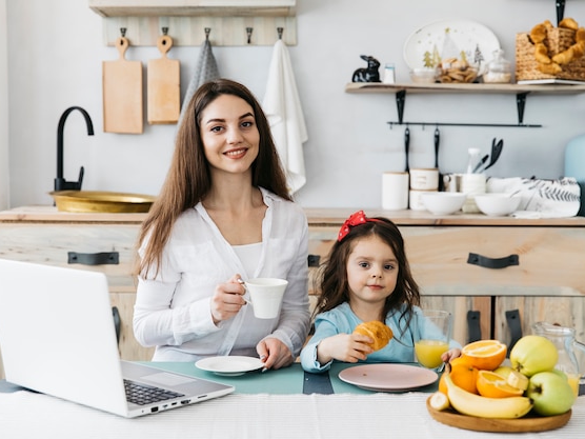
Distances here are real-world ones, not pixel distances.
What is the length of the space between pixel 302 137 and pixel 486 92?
31.4 inches

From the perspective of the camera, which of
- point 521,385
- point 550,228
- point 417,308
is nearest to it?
point 521,385

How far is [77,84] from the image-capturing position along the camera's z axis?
10.7 ft

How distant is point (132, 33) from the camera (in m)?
3.23

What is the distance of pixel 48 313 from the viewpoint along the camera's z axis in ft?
4.09

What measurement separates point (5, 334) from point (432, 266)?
1.77 metres

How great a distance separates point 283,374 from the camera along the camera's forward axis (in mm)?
1509

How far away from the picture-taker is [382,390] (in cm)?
138

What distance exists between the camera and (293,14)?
10.4 feet

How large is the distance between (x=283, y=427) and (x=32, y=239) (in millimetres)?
1879

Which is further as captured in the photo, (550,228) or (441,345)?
(550,228)

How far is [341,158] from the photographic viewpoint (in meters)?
3.31

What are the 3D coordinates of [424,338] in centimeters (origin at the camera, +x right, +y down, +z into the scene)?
(25, 23, 147)

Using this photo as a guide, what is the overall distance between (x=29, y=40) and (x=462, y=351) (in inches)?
101

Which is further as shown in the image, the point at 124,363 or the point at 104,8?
the point at 104,8

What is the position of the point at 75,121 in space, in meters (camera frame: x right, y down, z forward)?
(-0.93, -0.42, 3.28)

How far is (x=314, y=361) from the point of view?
1502mm

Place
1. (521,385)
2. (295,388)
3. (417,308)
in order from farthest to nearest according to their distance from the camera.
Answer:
(417,308)
(295,388)
(521,385)

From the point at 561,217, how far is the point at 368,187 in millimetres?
802

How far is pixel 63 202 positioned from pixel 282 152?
0.89m

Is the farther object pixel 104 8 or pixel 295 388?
pixel 104 8

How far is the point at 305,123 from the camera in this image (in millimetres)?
3284

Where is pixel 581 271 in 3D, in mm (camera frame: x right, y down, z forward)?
(1059, 189, 2836)
